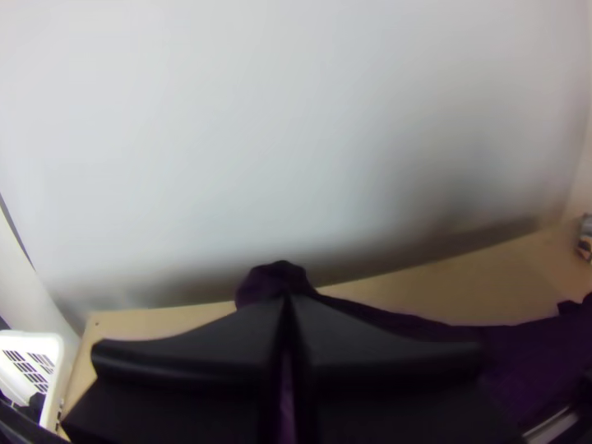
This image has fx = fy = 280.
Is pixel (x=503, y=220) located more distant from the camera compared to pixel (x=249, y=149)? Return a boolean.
true
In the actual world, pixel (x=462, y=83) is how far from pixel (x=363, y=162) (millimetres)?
282 mm
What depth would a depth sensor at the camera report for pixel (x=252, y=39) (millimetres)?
385 mm
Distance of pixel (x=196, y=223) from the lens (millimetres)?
554 mm
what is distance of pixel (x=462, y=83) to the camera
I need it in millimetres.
458 mm
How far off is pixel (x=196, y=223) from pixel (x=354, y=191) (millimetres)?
327 mm
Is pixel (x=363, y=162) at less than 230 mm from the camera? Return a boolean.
false
